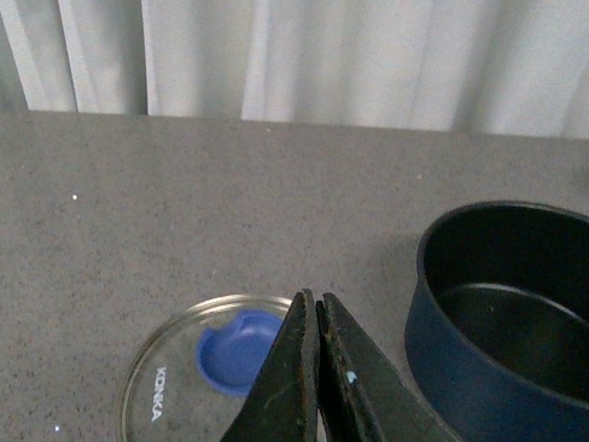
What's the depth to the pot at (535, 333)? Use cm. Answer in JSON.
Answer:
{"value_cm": 37.4}
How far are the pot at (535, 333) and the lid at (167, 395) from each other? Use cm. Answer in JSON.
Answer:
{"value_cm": 27.3}
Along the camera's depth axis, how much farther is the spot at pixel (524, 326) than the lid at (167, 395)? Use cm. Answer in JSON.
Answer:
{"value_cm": 6.8}
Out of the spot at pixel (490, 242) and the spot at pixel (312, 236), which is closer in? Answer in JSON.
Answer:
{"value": "spot at pixel (490, 242)"}
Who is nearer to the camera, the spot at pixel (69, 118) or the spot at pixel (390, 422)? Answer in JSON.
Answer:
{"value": "spot at pixel (390, 422)"}
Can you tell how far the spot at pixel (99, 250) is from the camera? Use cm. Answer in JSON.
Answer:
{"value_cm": 42.9}
